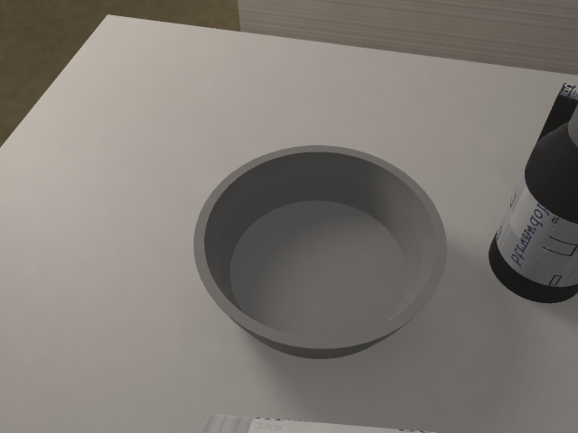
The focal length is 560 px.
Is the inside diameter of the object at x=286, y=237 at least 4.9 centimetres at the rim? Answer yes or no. yes
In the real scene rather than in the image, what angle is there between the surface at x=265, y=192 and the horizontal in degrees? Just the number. 72
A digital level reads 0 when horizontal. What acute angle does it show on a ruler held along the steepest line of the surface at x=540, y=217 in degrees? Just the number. 90
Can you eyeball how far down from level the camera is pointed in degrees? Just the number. 51
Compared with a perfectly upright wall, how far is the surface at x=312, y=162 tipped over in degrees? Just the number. 16
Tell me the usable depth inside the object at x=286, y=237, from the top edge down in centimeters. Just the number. 2.8
